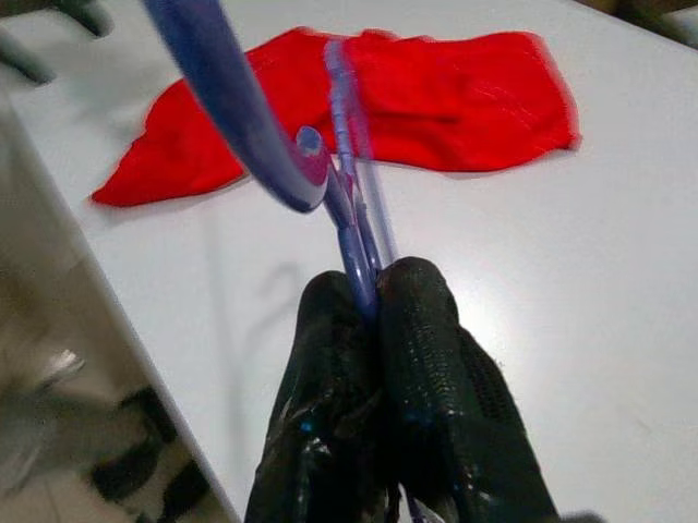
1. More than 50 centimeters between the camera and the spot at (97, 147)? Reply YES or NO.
NO
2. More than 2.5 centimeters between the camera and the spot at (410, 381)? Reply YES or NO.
YES
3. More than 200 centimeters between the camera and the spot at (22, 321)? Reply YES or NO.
NO
